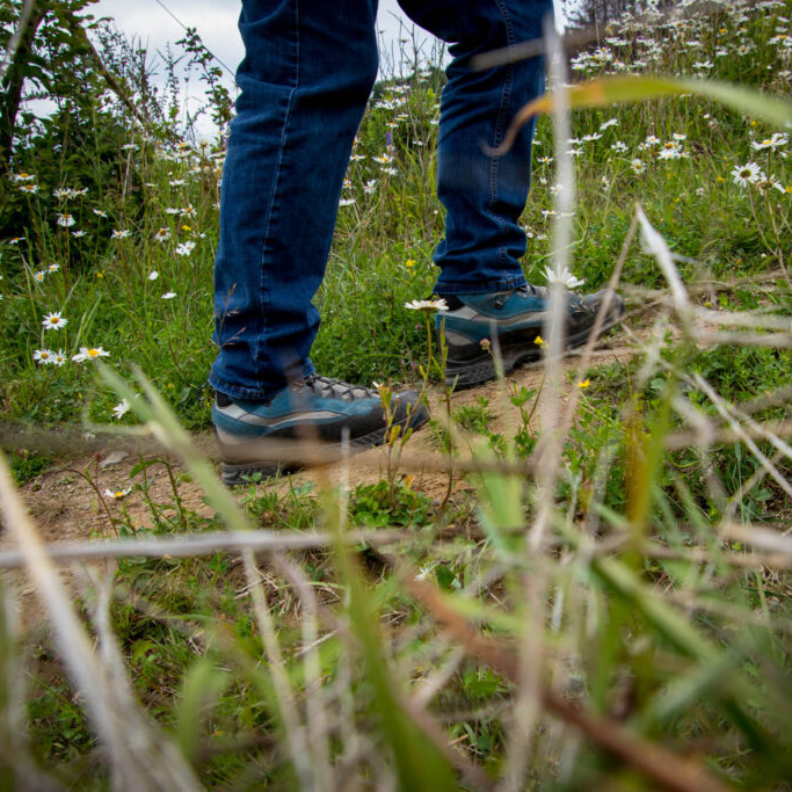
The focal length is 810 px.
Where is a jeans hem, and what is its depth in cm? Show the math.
Position in the image: (251, 391)
Edges: (206, 384), (314, 372)
Span in pixels = sqrt((314 - 206)**2 + (384 - 372)**2) = 109 px
Actual span ~ 15.9 cm
Depth = focal length * actual span / span in pixels = 810 * 15.9 / 109 = 118.2 cm
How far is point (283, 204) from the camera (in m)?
1.083
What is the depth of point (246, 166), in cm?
106.9
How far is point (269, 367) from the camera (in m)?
1.175
